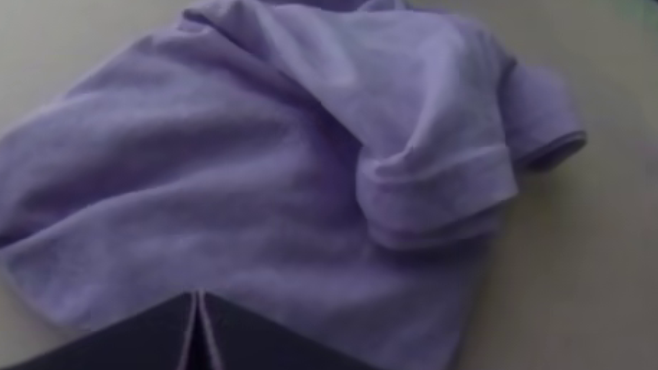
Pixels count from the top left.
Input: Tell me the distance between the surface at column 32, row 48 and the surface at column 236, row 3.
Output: In the real scene, the surface at column 32, row 48 and the surface at column 236, row 3 are separated by 117 mm, point to point.
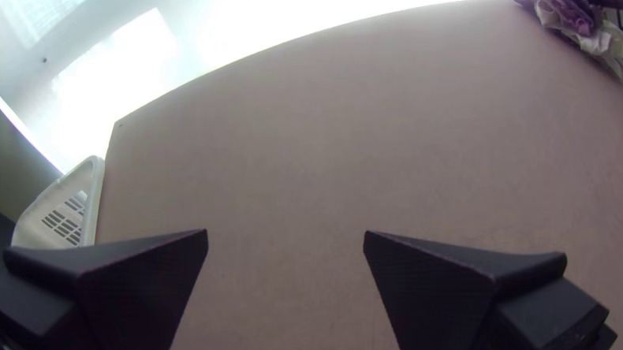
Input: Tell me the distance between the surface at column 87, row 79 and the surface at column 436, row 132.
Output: In the real scene, the surface at column 87, row 79 and the surface at column 436, row 132 are separated by 698 mm, point to point.
